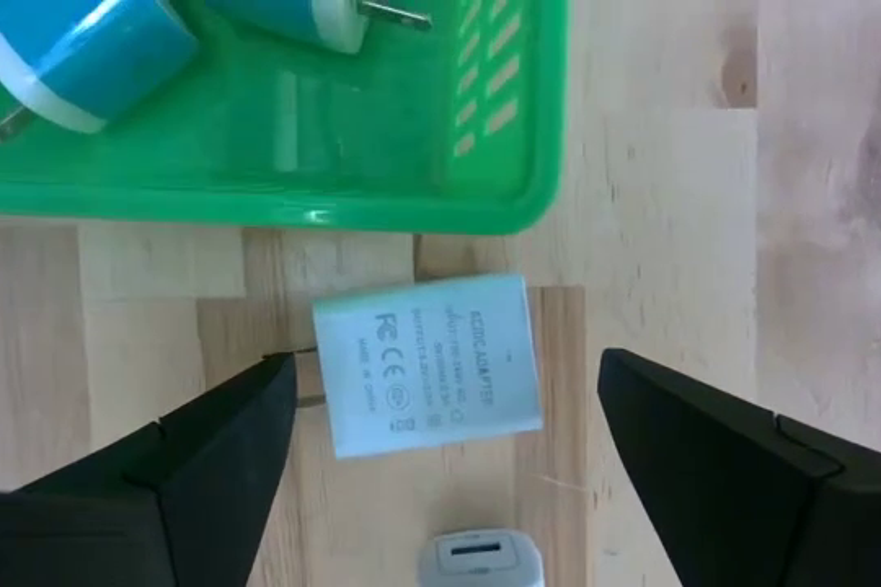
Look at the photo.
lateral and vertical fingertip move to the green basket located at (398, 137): 1 cm left and 4 cm up
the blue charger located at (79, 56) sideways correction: 8 cm left
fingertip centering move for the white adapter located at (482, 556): 1 cm right and 5 cm down
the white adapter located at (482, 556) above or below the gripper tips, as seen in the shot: below
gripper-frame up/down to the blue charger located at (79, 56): 6 cm up
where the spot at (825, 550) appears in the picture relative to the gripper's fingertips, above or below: below
